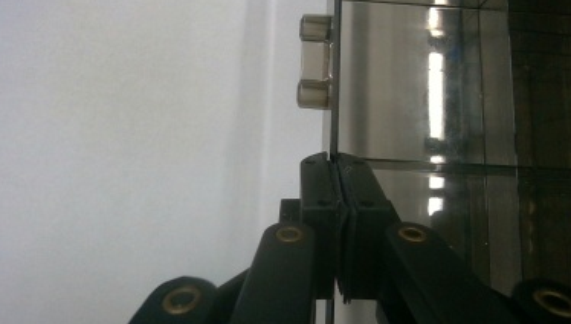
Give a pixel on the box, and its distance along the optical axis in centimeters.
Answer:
[448,80], 20.7 centimeters

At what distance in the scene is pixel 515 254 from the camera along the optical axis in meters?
0.19

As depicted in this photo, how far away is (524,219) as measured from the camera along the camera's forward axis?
0.19 m

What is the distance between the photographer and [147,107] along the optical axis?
19.5cm

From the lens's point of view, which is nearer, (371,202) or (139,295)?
(371,202)

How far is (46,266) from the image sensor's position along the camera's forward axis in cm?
18.0

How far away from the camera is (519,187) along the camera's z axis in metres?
0.19

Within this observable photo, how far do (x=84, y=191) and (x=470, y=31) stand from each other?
0.25 m

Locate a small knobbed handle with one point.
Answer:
[316, 63]

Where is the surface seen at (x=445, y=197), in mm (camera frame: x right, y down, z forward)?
(96, 22, 195)

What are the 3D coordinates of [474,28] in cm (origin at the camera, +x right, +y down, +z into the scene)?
(12.3, -8.7, 21.1)

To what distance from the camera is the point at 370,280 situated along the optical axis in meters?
0.08

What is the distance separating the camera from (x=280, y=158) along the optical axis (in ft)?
0.64

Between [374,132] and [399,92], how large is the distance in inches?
1.21

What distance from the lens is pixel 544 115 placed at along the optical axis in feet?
0.65

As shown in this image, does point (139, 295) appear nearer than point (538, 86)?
Yes

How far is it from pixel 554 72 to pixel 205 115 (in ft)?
0.72

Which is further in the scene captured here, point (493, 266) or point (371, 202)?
point (493, 266)

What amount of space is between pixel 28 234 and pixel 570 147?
1.033 feet
